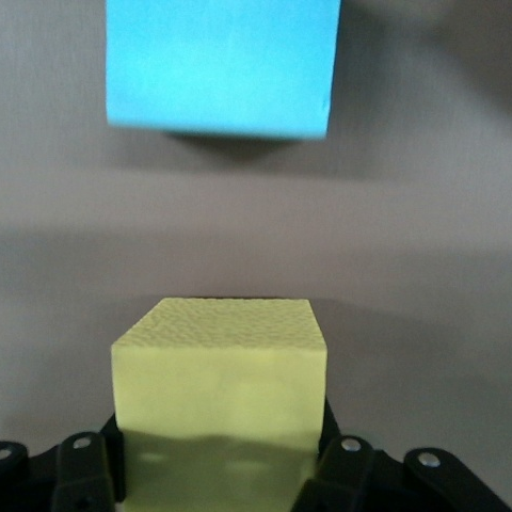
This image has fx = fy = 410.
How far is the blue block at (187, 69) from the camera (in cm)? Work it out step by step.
Physical span ≈ 6.1 cm
Opposite edges: (107, 69), (332, 69)
Apparent span = 332 − 107 = 225 px
Depth = focal length × physical span / apparent span = 410 × 6.1 / 225 = 11.1 cm
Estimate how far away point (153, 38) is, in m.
0.110
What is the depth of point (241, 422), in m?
0.114
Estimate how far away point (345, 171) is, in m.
0.173
